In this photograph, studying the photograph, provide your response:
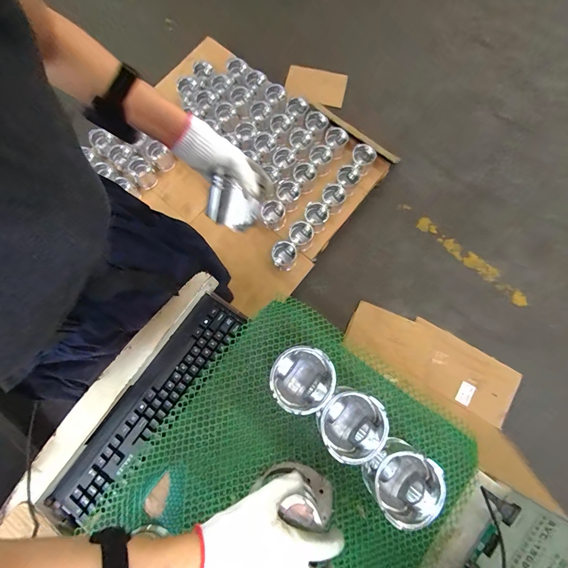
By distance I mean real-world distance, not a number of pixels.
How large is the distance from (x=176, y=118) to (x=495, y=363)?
1.424m

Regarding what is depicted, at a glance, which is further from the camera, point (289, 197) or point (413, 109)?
point (413, 109)

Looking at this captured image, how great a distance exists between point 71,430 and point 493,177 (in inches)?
68.28

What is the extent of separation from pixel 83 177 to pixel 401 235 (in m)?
1.412

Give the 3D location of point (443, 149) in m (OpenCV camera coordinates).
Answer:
(0.704, -0.592, 1.408)

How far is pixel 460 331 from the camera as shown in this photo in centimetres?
134.1

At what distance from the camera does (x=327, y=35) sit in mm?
1467

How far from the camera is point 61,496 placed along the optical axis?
1.886ft

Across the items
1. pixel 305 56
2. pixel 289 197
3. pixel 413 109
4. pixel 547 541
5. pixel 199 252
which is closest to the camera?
pixel 547 541

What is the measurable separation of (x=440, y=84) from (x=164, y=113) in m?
1.405

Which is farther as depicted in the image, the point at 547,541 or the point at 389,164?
the point at 389,164

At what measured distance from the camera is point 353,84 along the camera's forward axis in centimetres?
146.6

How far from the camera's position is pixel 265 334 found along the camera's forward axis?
538mm

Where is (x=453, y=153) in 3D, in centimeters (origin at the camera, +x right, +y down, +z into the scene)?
(75.1, -57.7, 141.6)

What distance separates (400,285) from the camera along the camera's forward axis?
1.440m

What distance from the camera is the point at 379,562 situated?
0.470m

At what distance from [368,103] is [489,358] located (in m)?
1.220

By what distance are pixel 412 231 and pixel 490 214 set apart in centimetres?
35.3

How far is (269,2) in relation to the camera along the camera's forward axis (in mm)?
1509

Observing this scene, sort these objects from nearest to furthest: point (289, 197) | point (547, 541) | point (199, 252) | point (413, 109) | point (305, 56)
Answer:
point (547, 541) < point (199, 252) < point (289, 197) < point (413, 109) < point (305, 56)

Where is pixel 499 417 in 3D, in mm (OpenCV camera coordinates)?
(844, 525, 1253)

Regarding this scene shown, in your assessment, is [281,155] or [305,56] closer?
[281,155]

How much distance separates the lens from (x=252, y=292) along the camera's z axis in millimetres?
1258
